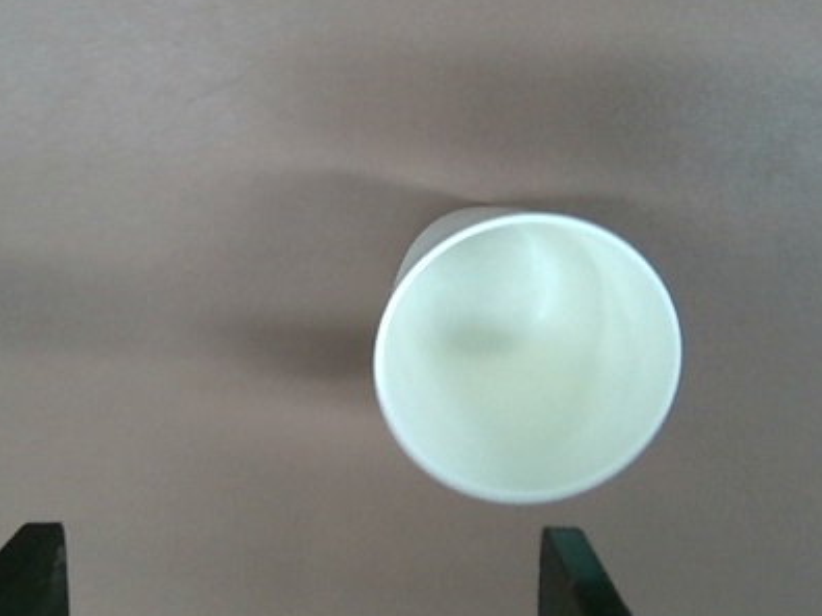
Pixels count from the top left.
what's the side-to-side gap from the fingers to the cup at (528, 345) Right by 7 cm.
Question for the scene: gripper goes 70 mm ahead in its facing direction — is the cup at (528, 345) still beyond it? Yes.
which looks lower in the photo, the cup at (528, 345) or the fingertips The fingertips.
